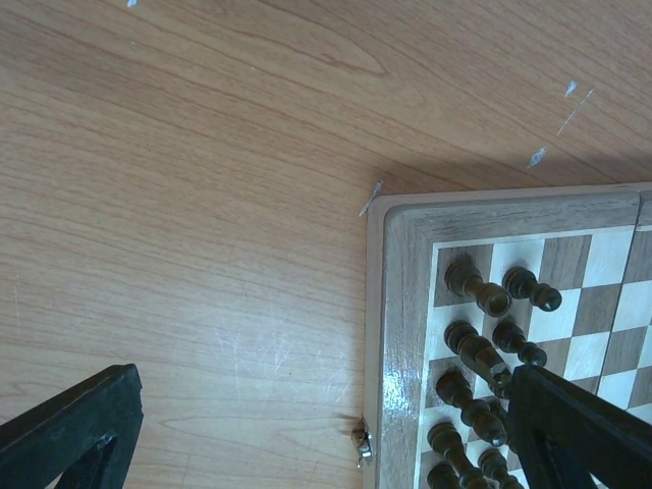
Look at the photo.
Operator: Camera distance of the spot at x=332, y=300? Report lengths in centimetres. Just the number.
Robot: 21.0
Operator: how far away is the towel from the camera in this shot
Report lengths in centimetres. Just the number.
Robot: No towel visible
Operator: Give a pixel on a small metal clasp, and its distance along the optical axis in centimetres.
Robot: x=361, y=440, 23.0 cm
Operator: At what distance from the camera does the spot at x=576, y=271 appear? Report lengths in centimetres. Just the number.
Robot: 21.2
